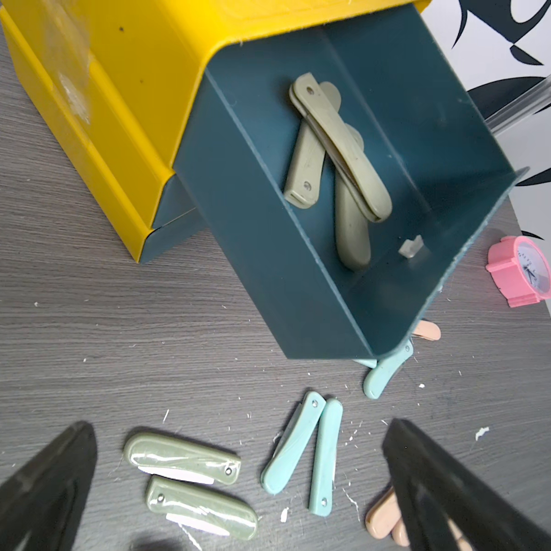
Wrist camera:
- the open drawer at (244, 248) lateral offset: Right 0.4 centimetres.
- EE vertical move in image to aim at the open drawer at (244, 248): Up.
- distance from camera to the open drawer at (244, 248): 14.2 centimetres.
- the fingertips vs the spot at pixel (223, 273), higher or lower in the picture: Lower.
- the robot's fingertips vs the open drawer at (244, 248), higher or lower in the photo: Lower.
